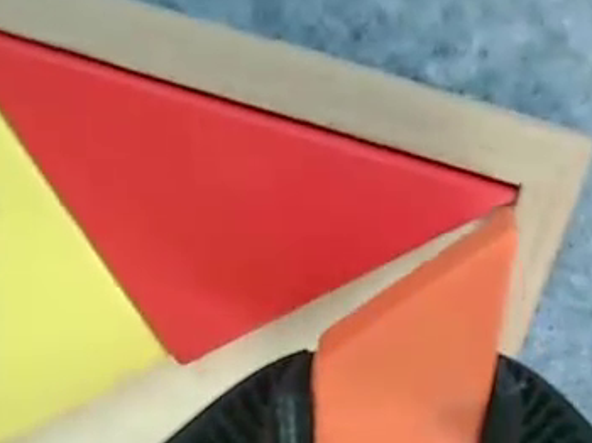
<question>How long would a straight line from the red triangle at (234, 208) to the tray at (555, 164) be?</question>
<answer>roughly 5.5 cm</answer>
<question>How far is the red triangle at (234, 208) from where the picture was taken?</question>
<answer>Roughly 13.2 cm.</answer>
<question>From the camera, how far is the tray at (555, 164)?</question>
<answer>Somewhere near 12.2 cm.</answer>
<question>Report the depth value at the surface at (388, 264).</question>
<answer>Its depth is about 13.3 cm.</answer>
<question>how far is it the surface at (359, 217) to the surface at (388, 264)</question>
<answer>Around 1.1 cm.</answer>
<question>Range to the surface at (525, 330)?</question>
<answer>Its depth is about 13.2 cm.</answer>
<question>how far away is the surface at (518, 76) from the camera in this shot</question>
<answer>It's roughly 12.7 cm from the lens.</answer>
